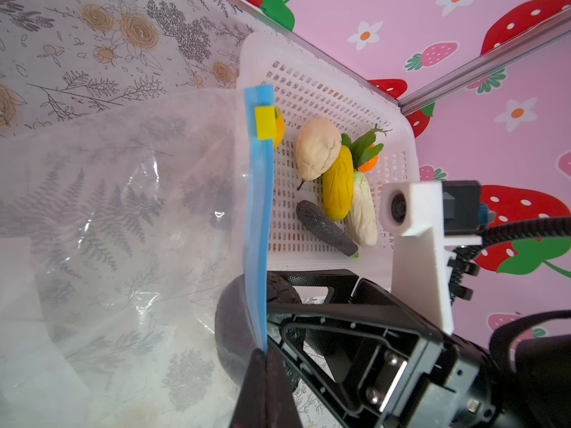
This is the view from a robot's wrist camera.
Q: What's the as-the-crow-flies distance from pixel (358,112) to pixel (455,255)?
[a] 0.641 m
[b] 0.293 m
A: b
Q: Which is the far one, pixel (121,135) or pixel (358,112)?
[a] pixel (121,135)
[b] pixel (358,112)
A: b
Q: Is the distance from the camera to pixel (516,57) greater than the distance to pixel (15,201)?
[a] No
[b] Yes
A: b
Q: What is the depth value of pixel (419,190)?
[a] 0.080 m
[b] 0.147 m
[c] 0.492 m
[d] 0.269 m
A: b
Q: How far away from the viewer does pixel (455,255) sit?
[a] 0.095 m
[b] 0.520 m
[c] 0.167 m
[d] 0.295 m
A: c
Q: If you measured straight from pixel (121,135) to pixel (284,328) with a ruler, what would you get?
[a] 0.153 m
[b] 0.458 m
[c] 0.265 m
A: c
Q: Camera-to-pixel (284,328) range?
[a] 0.126 m
[b] 0.064 m
A: a
Q: How far do you reckon pixel (15,201) is from pixel (419,190)?
[a] 0.324 m
[b] 0.534 m
[c] 0.196 m
[d] 0.119 m
A: a
